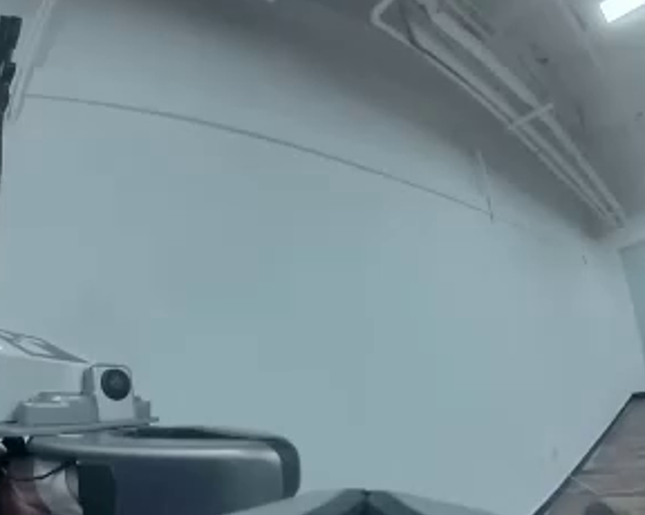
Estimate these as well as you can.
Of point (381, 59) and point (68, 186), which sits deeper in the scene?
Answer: Point (381, 59).
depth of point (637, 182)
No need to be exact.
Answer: 3.9 m.
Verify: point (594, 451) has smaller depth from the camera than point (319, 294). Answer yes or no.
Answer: No.
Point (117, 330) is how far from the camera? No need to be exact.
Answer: 0.9 m.
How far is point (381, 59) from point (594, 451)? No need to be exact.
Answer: 3.7 m.
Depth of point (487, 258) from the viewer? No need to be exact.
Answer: 2.0 m.
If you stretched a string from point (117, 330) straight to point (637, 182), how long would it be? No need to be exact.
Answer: 6.2 m.
